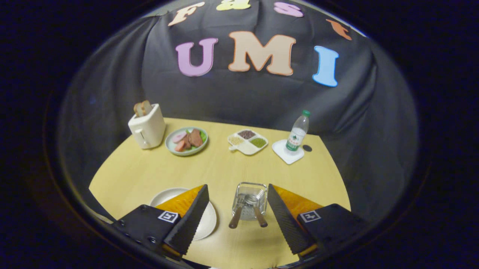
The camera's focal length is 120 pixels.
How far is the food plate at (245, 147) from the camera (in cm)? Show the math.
True span: about 17.4 cm
Opposite edges: (228, 136), (265, 146)
Apparent span = sqrt((265 - 228)^2 + (146 - 136)^2) = 38 px
Distance = focal length * true span / apparent span = 120 * 17.4 / 38 = 54.9 cm
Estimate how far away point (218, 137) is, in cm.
57.3
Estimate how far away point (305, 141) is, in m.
0.555
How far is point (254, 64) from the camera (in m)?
0.504
